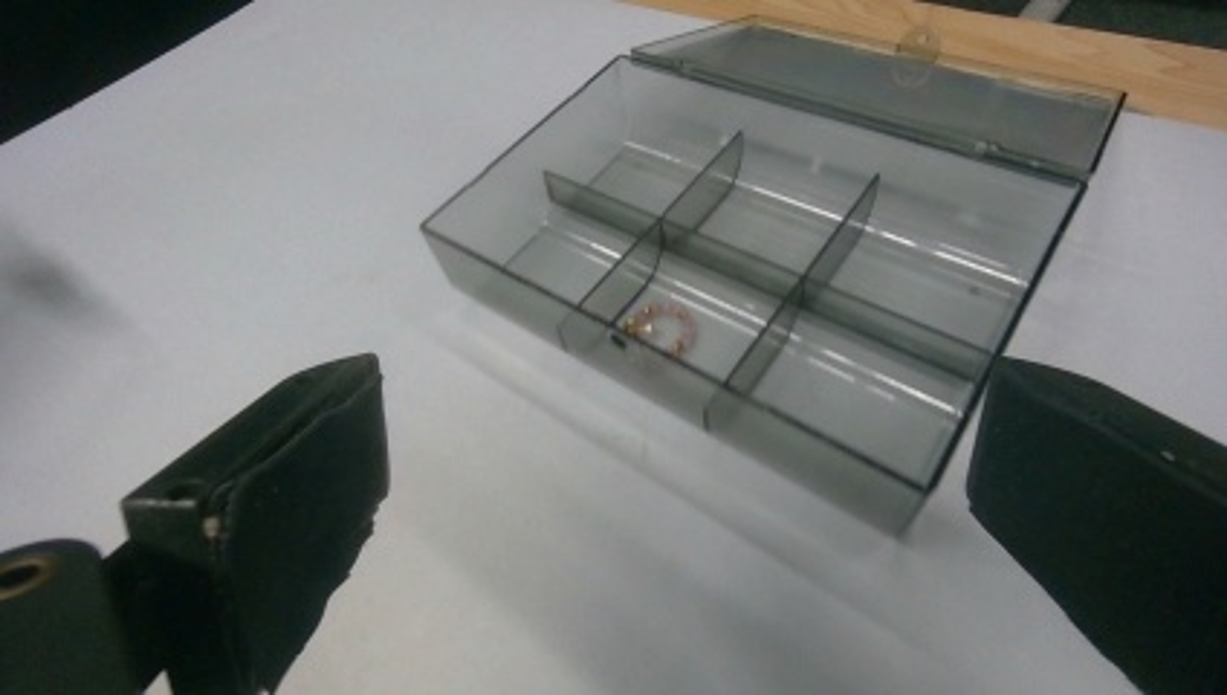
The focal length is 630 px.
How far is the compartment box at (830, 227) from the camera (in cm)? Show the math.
Actual size ≈ 18.7 cm
Endpoints: (573, 98), (1014, 319)
Size in the image = √((1014 − 573)² + (319 − 98)²) = 493 px
Distance from the camera = focal length × actual size ÷ size in the image = 630 × 18.7 ÷ 493 = 23.9 cm
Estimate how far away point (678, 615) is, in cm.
17.9
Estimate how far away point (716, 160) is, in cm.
25.4
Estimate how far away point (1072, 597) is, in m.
0.072
